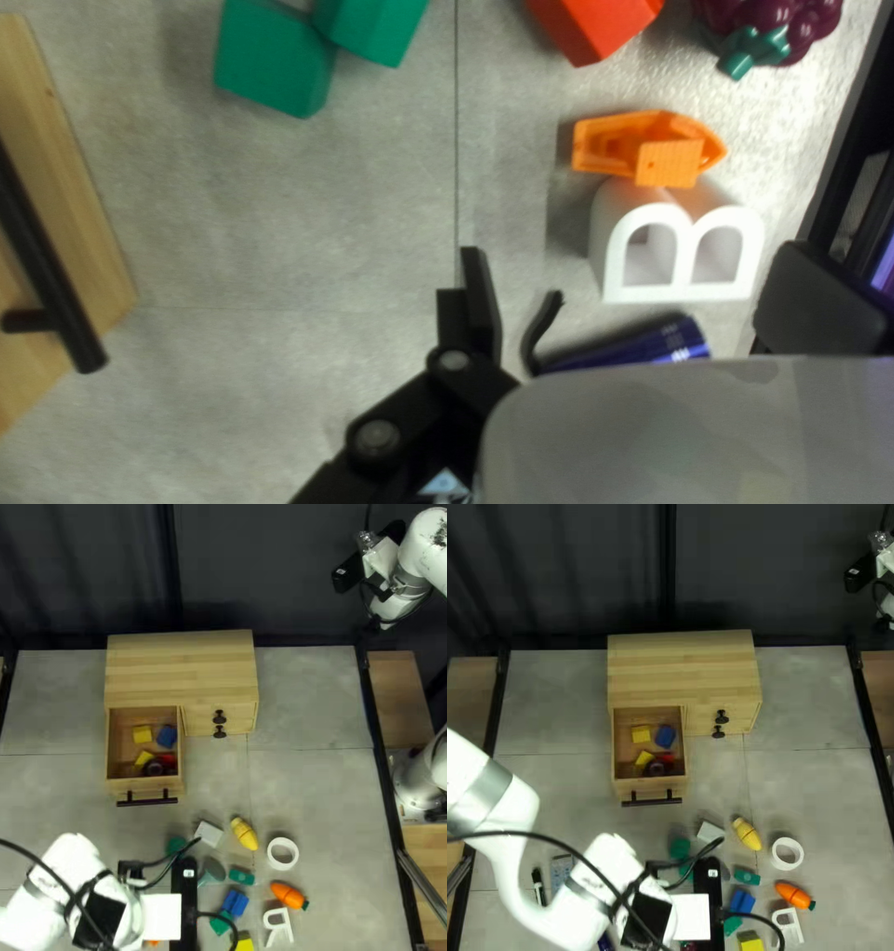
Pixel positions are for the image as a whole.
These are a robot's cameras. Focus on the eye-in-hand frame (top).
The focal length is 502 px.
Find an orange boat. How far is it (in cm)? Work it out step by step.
Position in the image: (668, 161)
Opposite edges: (573, 143), (726, 151)
Size in pixels = √((726 − 573)² + (151 − 143)²) = 153 px
Actual size ≈ 6.6 cm
Distance = focal length × actual size ÷ size in pixels = 502 × 6.6 ÷ 153 = 21.7 cm
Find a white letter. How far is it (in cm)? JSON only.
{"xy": [684, 294], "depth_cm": 23.0}
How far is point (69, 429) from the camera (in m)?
0.359
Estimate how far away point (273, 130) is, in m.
0.248
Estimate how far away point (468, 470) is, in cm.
10.6
